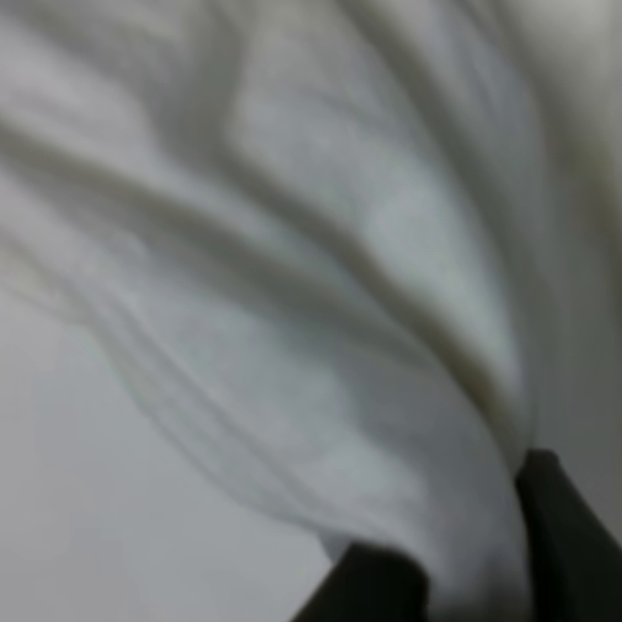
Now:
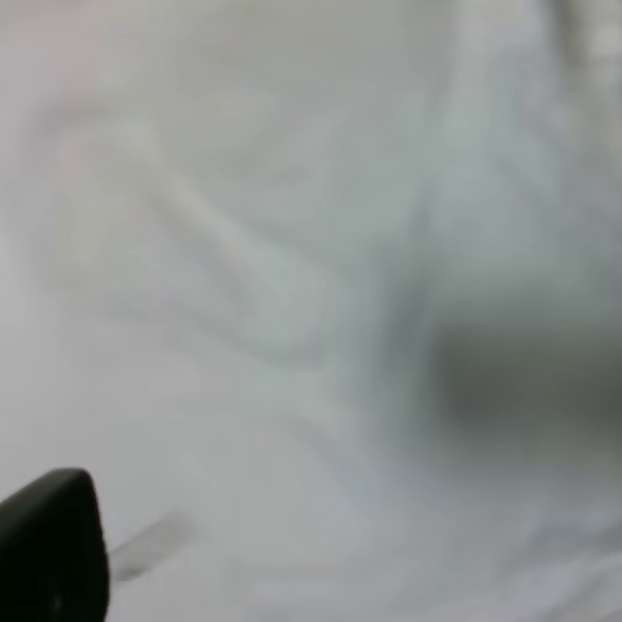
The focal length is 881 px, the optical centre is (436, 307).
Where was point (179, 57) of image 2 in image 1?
out of view
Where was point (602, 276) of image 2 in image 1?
out of view
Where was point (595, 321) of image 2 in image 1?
out of view
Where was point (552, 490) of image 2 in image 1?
out of view
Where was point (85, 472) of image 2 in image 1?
on the gripper
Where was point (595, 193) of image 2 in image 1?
out of view
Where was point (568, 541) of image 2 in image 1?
out of view
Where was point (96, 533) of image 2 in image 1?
on the gripper
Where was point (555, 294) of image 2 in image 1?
out of view
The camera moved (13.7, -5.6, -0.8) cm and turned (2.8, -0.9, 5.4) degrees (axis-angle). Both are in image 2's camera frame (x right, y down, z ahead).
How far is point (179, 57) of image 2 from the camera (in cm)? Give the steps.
Same point in image 1: out of view, so can't triangulate
Depth ≈ 25.0 cm
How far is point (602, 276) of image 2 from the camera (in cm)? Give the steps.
Same point in image 1: out of view, so can't triangulate
Depth ≈ 28.7 cm
